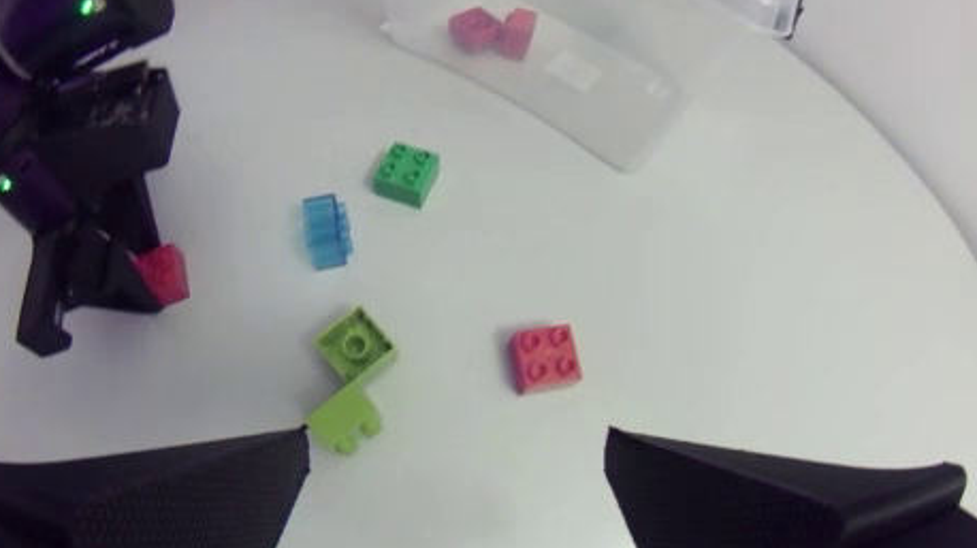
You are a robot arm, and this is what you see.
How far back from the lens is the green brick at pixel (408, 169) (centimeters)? 28.6 centimeters.
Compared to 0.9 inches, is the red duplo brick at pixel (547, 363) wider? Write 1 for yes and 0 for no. 1
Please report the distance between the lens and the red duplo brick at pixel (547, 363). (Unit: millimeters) 252 millimeters.
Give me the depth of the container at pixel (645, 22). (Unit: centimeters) 20.7 centimeters.
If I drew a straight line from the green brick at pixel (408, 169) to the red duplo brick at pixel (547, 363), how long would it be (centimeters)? 14.2 centimeters.
